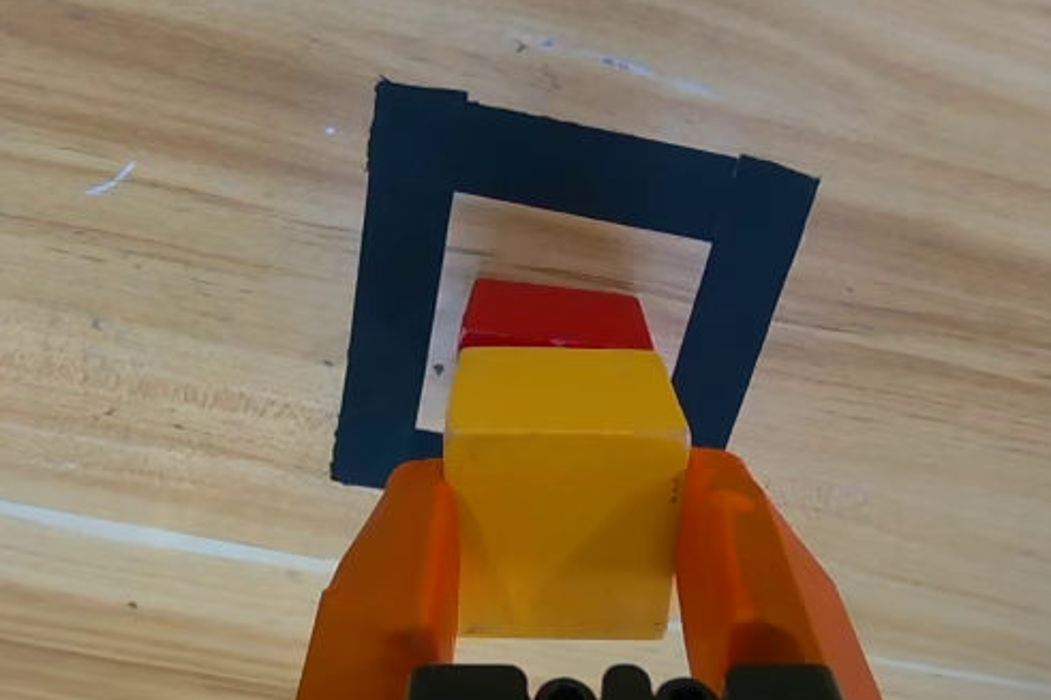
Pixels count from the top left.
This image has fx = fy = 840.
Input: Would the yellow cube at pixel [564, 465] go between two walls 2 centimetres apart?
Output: no
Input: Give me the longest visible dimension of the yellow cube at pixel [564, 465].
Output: 5.3 centimetres
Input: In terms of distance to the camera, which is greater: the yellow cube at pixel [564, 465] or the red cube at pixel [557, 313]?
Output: the red cube
